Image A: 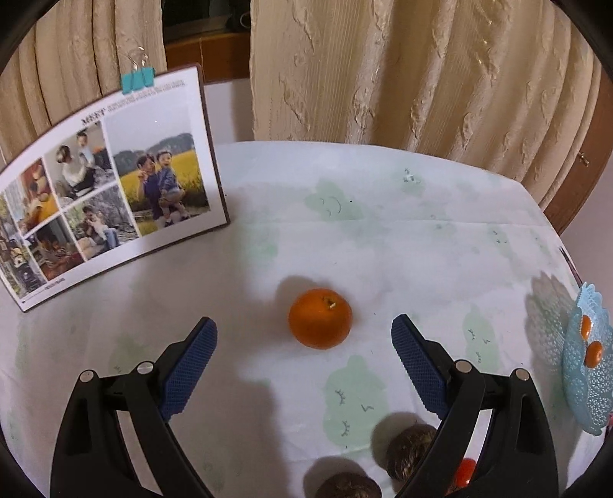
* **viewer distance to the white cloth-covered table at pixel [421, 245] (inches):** 8
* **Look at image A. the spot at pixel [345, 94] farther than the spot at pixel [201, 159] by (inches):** 8
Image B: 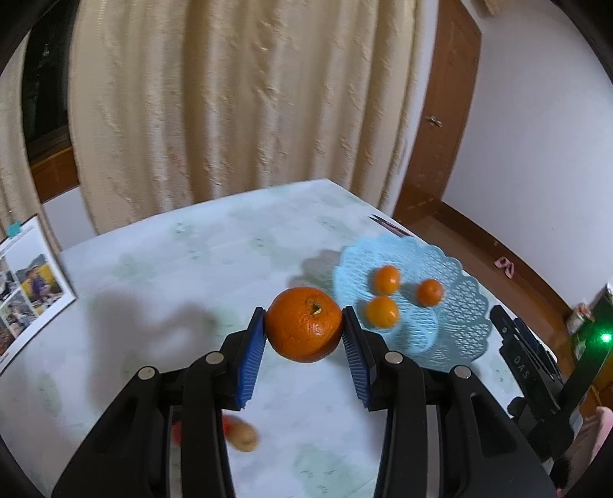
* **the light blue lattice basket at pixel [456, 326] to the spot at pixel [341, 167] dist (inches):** 29
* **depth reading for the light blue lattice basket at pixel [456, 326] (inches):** 10
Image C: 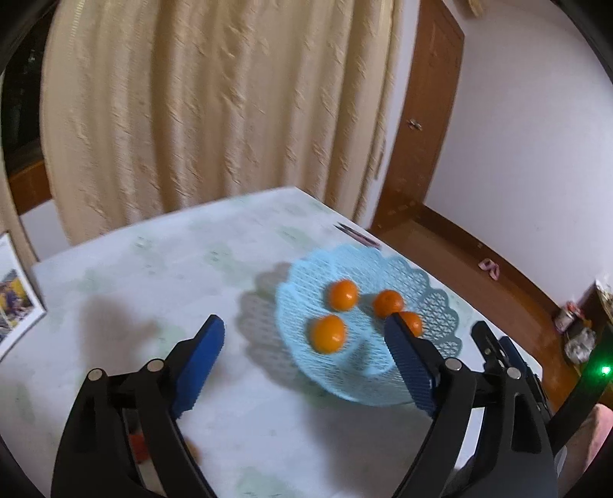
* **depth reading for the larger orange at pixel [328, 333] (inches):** 9
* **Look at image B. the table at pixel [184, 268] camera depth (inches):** 12
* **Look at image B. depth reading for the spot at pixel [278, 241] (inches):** 15
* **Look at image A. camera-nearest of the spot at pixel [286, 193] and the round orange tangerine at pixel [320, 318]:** round orange tangerine at pixel [320, 318]
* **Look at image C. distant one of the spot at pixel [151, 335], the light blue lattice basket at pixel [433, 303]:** light blue lattice basket at pixel [433, 303]
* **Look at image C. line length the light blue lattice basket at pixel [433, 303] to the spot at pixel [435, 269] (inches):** 65
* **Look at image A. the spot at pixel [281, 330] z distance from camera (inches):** 6
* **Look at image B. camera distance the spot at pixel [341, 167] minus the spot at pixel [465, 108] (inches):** -24
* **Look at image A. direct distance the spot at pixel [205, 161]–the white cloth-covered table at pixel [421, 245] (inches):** 8
